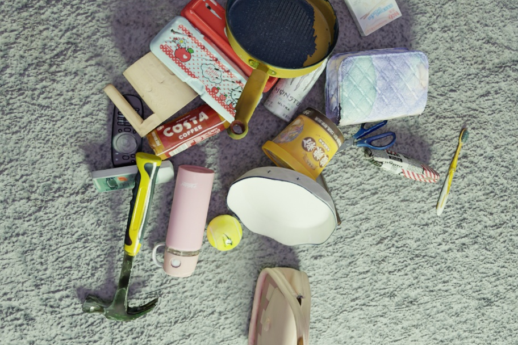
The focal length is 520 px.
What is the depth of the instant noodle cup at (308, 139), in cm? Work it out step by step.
Edge pixels: (325, 115), (278, 166)
True size across the view: about 12.7 cm
Size in the image = sqrt((325 - 278)^2 + (166 - 115)^2) = 69 px
Distance from the camera = focal length * true size / size in the image = 520 * 12.7 / 69 = 95.7 cm
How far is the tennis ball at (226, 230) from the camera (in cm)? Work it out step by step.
Edge pixels: (225, 214), (224, 251)
True size across the view: about 6.8 cm
Size in the image = sqrt((225 - 224)^2 + (251 - 214)^2) = 37 px
Distance from the camera = focal length * true size / size in the image = 520 * 6.8 / 37 = 95.6 cm
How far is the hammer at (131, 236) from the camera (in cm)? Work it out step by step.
Edge pixels: (161, 161), (106, 317)
True size across the view: about 29.1 cm
Size in the image = sqrt((161 - 106)^2 + (317 - 161)^2) = 165 px
Distance from the camera = focal length * true size / size in the image = 520 * 29.1 / 165 = 91.7 cm
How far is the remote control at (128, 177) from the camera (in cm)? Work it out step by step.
Edge pixels: (93, 182), (174, 171)
True size across the view: about 14.4 cm
Size in the image = sqrt((174 - 93)^2 + (182 - 171)^2) = 82 px
Distance from the camera = focal length * true size / size in the image = 520 * 14.4 / 82 = 91.3 cm
